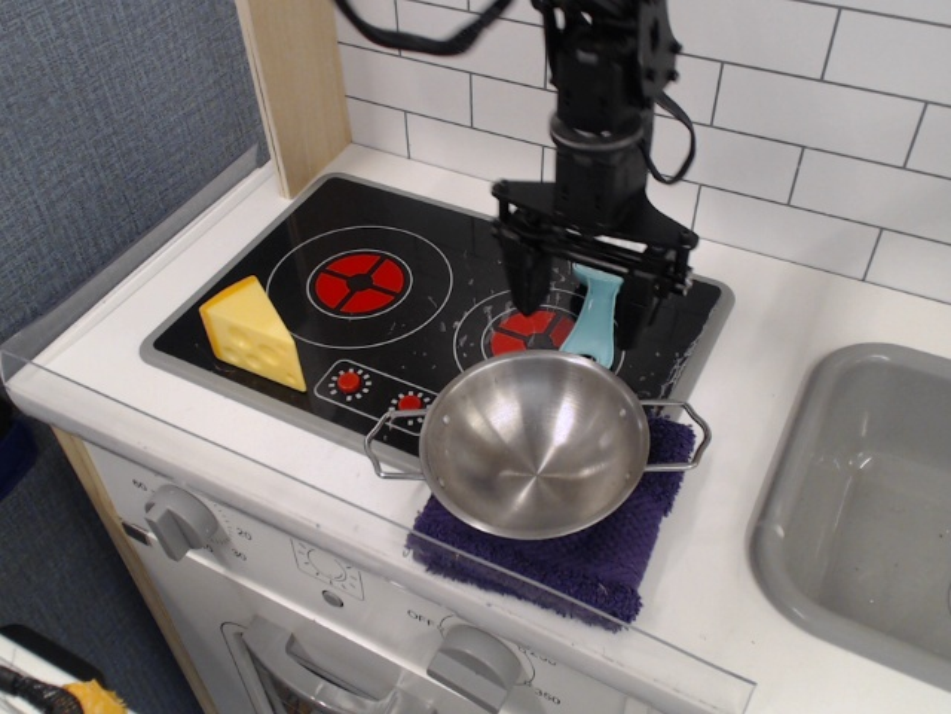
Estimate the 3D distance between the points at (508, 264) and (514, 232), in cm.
1.9
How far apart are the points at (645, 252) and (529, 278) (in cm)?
6.4
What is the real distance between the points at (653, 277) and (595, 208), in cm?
4.0
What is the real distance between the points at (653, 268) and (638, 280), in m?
0.008
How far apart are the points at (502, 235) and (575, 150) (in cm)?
7.2
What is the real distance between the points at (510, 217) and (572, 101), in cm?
8.5
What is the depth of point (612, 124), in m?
0.37
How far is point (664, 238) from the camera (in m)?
0.40
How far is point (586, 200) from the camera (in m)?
0.40
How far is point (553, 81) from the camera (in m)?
0.38
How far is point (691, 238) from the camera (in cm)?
39.8
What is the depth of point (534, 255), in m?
0.44
